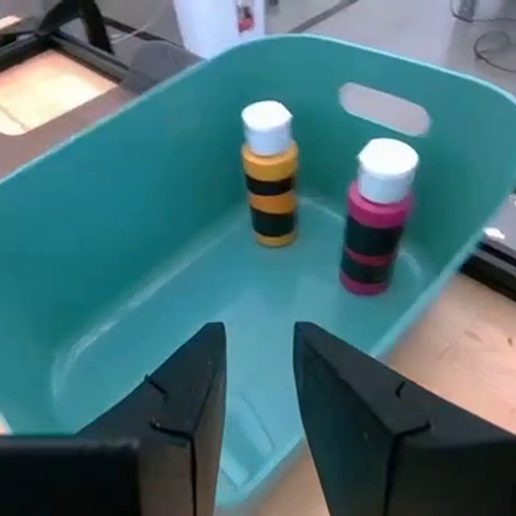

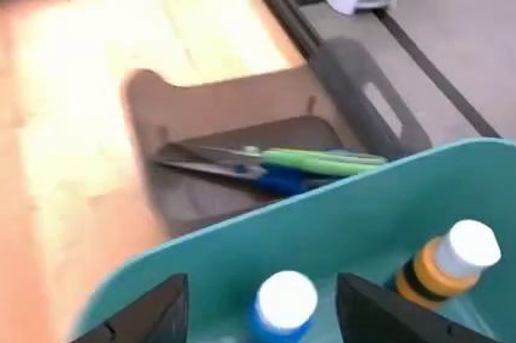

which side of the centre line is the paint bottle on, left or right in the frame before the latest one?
right
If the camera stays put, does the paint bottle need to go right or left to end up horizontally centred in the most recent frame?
left
